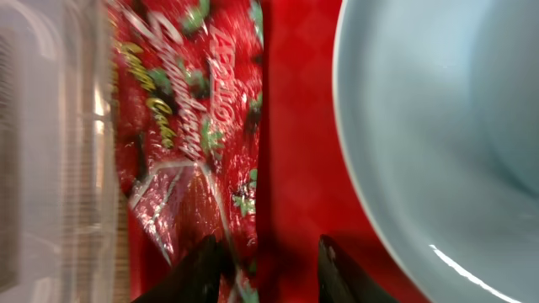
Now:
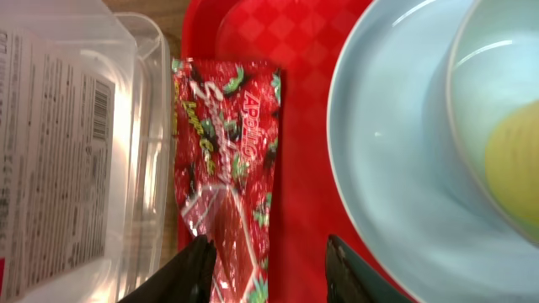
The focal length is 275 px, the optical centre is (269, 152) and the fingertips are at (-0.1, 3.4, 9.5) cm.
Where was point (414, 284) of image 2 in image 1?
out of view
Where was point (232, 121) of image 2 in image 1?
[196, 72]
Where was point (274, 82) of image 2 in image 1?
[253, 12]
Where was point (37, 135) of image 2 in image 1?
out of view
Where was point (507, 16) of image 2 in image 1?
out of view
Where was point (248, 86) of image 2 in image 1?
[215, 19]
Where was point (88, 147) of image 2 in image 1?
out of view
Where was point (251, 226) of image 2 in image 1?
[231, 216]
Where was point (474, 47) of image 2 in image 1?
out of view
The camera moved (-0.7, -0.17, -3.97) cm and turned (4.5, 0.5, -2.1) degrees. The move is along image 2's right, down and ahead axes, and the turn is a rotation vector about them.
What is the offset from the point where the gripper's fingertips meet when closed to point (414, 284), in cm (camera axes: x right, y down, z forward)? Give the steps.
Same point in image 1: out of view, so can't triangulate
Depth by eye: about 12.4 cm
Right of the camera: about 6.7 cm
Down from the camera: about 6.0 cm
From the fingertips = (right, down, depth) - fingertips = (6.7, 6.0, 12.4) - (-0.1, 3.4, 9.5) = (6.8, 2.6, 2.9) cm
Between the fingers? no
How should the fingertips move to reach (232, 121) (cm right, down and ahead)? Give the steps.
Same point in image 1: (196, 72)
Lens distortion: small
With the camera's turn undone = (196, 72) rotated by (-4.5, -0.5, 2.1) degrees = (197, 92)
Parallax in x = 197 - 232 = -35 px
Pixels from centre = 197 - 269 = -72 px
Depth = (focal length * move right - pixels from centre * move ahead) / parallax = (275 * (-0.7) - (-72) * (-3.97)) / (-35) = (-192.5 - 285.84) / (-35) = -478.34 / (-35) = 13.7 cm
Right of the camera = (x - centre x) * depth / focal length = (232 - 269) * 13.7 / 275 = -1.8 cm
Down from the camera = (y - centre y) * depth / focal length = (121 - 152) * 13.7 / 275 = -1.5 cm
From the fingertips = (right, down, depth) - fingertips = (-1.8, -1.5, 13.7) - (-0.1, 3.4, 9.5) = (-1.7, -4.9, 4.2) cm
Between the fingers? no
